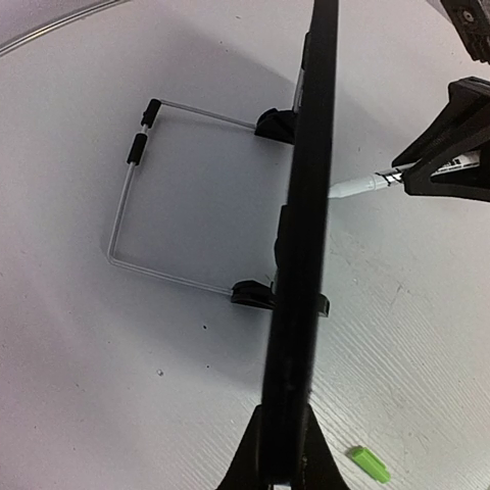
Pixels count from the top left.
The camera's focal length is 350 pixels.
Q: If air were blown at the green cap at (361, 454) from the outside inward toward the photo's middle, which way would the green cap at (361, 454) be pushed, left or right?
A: left
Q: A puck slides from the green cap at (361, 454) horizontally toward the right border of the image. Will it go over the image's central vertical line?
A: no
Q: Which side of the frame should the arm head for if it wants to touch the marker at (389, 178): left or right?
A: right
